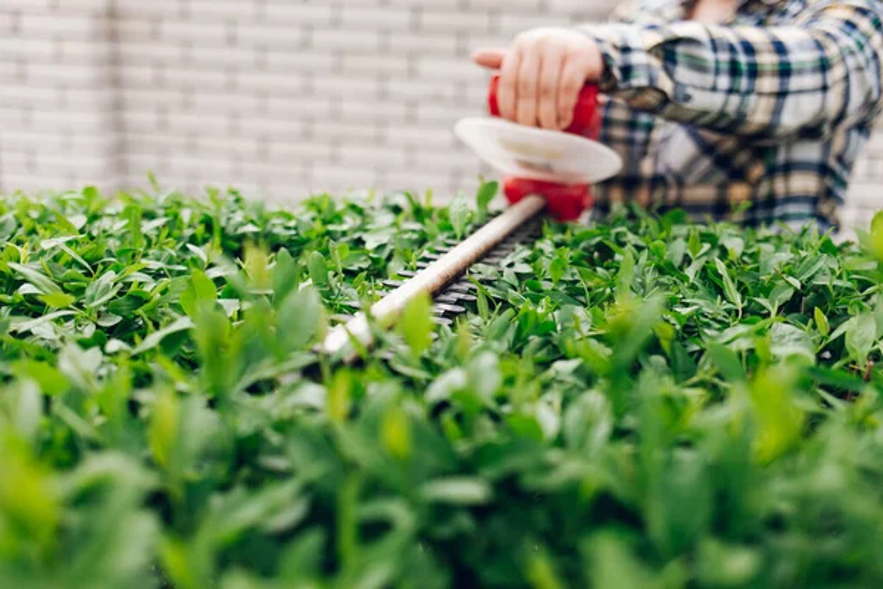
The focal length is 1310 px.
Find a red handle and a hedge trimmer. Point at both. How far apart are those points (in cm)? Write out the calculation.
Red handle: at (555, 192), depth ≈ 161.8 cm
Hedge trimmer: at (524, 190), depth ≈ 162.9 cm
Gap across the image ≈ 3.8 cm
Depth gap = 162.9 - 161.8 = 1.1 cm
Distance = √(gap across the image² + depth gap²) = √(3.8² + 1.1²) = 4.0 cm
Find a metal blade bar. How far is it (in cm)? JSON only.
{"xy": [436, 276], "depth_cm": 118.6}
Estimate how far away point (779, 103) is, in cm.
162.3
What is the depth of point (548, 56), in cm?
149.5
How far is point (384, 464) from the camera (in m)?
0.87
